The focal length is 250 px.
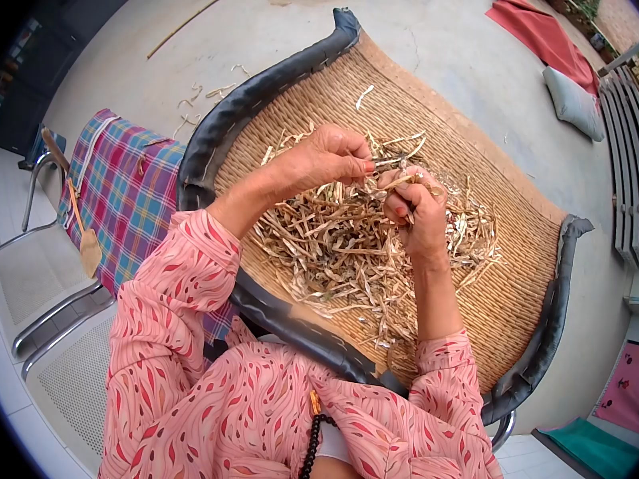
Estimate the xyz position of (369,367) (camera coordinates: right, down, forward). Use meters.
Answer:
(0.067, 0.176, 0.300)

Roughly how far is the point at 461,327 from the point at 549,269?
0.939 ft

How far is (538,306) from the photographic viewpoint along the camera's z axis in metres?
0.317

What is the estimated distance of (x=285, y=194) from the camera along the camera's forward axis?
0.233m

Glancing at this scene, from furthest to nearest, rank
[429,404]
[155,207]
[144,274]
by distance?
[155,207]
[429,404]
[144,274]

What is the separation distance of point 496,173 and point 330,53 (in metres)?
0.411

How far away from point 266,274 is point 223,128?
9.20 inches

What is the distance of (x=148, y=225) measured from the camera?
51.7 centimetres

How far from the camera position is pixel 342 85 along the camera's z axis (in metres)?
0.406

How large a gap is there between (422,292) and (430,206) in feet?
0.382

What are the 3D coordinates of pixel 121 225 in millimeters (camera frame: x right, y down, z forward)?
(-577, -38, 542)

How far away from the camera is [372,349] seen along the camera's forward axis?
0.394 m

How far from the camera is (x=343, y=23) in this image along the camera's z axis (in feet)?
1.122

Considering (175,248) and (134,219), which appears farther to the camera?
(134,219)

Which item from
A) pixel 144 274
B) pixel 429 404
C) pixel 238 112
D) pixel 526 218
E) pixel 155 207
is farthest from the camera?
pixel 155 207

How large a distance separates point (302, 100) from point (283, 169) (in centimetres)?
24.1

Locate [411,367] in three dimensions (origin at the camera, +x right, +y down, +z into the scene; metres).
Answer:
(0.160, 0.231, 0.374)

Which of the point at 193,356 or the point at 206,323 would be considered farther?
the point at 206,323

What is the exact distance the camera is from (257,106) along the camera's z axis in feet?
1.073

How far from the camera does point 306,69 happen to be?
1.118ft

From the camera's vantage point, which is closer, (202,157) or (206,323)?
(202,157)

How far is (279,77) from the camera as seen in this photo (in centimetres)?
31.2

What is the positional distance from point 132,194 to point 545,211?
104.1 centimetres
